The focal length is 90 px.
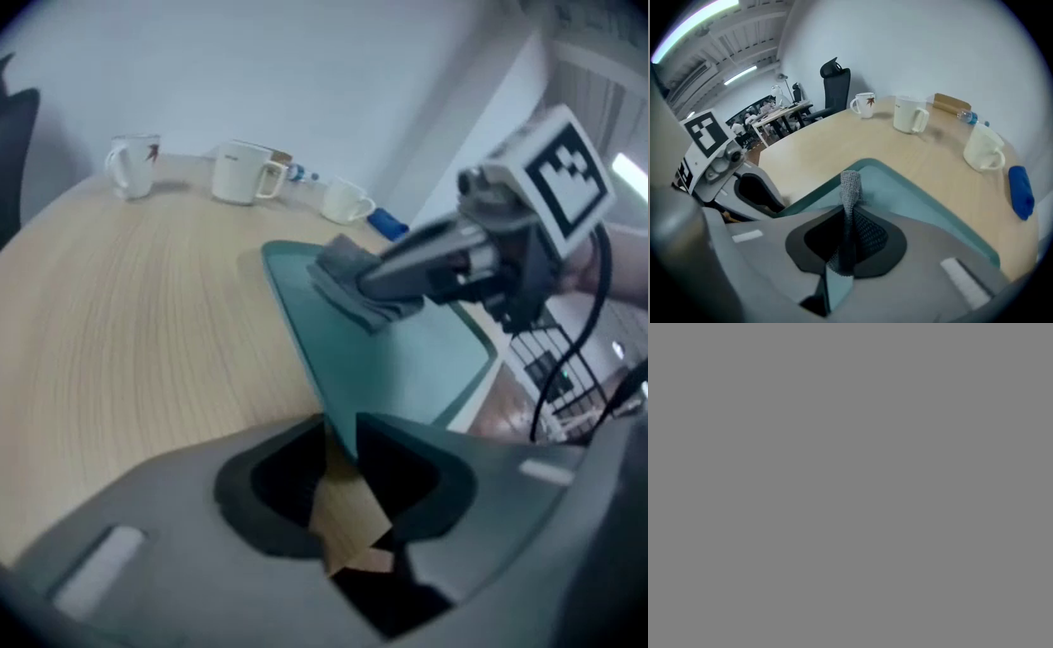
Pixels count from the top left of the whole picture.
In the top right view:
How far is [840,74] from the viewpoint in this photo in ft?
2.36

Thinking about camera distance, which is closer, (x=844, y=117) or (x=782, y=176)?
(x=782, y=176)

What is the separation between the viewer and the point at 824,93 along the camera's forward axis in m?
1.45

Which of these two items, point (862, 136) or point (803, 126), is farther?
point (803, 126)

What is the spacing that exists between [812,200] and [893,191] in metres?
0.14

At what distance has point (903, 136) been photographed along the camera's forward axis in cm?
25.0

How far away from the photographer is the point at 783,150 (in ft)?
0.95

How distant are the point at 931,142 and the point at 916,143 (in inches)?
2.07

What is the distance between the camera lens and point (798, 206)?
0.14 m

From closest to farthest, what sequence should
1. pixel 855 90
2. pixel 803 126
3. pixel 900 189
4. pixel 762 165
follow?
pixel 900 189
pixel 762 165
pixel 855 90
pixel 803 126

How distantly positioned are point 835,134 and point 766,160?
0.26 m

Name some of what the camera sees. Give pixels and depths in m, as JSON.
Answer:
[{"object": "tray", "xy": [914, 195], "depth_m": 0.130}, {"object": "cloth", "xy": [850, 186], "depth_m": 0.110}]

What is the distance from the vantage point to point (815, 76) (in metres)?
1.34

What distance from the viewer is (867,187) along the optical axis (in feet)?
0.51

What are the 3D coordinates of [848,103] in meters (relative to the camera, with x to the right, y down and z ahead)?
(-0.026, -0.733, 1.145)

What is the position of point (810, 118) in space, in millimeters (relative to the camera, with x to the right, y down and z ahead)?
(-291, -286, 622)

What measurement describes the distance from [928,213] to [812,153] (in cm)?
28.3

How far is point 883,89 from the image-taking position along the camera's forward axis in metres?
0.73
